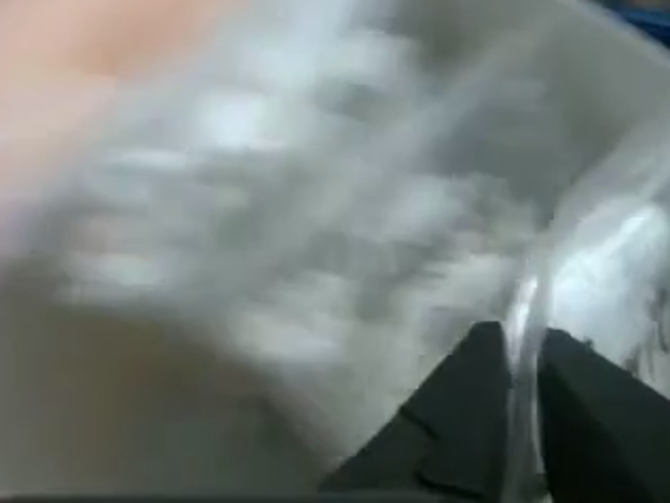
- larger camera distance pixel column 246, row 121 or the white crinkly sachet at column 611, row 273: pixel column 246, row 121
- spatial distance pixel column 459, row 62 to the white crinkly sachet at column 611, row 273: 7.2 cm
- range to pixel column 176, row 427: 17.1 cm
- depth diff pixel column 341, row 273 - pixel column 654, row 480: 8.7 cm
